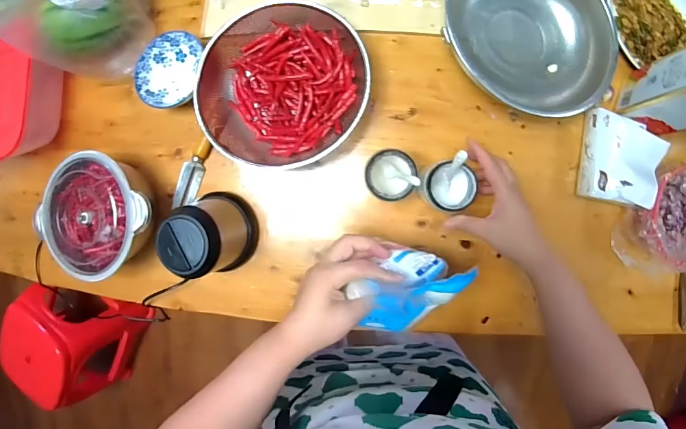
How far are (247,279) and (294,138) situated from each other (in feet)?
0.69

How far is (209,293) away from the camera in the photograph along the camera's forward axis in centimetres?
60.2

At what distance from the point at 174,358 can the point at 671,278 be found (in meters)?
1.51

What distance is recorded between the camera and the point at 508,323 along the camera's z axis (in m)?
0.58

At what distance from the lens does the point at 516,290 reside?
0.56 metres

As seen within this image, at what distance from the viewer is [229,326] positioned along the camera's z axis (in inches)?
53.40

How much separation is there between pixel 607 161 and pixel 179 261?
1.857 ft

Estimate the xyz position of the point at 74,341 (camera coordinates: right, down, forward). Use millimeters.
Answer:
(-790, 341, 1005)

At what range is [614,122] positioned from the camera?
49.5 cm

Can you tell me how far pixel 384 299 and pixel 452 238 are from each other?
19.6 centimetres

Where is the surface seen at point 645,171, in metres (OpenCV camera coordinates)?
(0.406, -0.068, 0.466)

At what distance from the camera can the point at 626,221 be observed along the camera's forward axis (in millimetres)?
544

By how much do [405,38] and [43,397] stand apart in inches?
52.68

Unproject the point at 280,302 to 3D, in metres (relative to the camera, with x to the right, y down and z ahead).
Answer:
(-0.090, 0.123, 0.592)

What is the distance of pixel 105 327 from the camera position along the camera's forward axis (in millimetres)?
1119

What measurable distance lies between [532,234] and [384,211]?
8.08 inches

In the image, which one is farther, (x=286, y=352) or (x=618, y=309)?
(x=618, y=309)

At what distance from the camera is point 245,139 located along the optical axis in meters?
0.56

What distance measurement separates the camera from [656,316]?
56.3 cm
